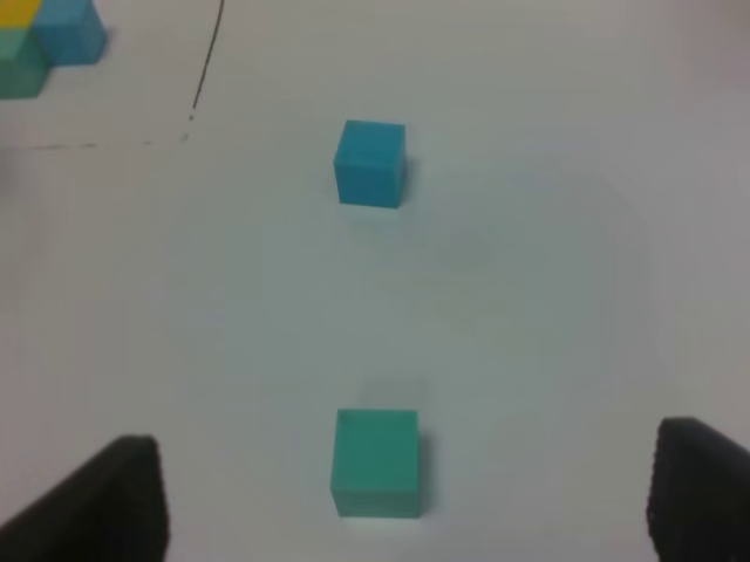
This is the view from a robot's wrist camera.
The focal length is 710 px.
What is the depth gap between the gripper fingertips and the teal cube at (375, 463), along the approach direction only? ~0.159 metres
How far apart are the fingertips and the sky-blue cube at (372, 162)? ~0.323 metres
